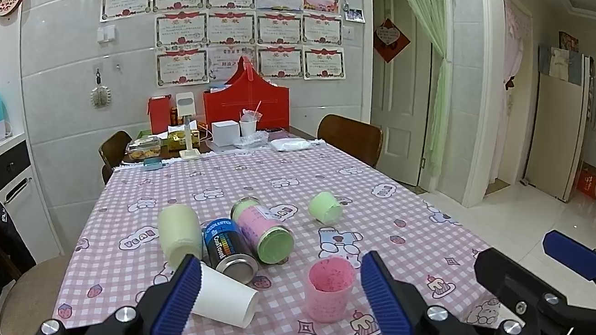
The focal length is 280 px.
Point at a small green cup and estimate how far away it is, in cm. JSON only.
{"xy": [325, 207], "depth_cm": 54.5}
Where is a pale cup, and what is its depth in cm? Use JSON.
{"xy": [178, 231], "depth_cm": 42.4}
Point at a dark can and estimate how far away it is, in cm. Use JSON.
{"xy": [226, 249], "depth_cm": 39.0}
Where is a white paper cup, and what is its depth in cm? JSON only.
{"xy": [226, 297], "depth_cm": 31.6}
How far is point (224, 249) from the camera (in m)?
0.391
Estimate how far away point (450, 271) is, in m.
0.408
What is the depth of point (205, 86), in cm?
139.6
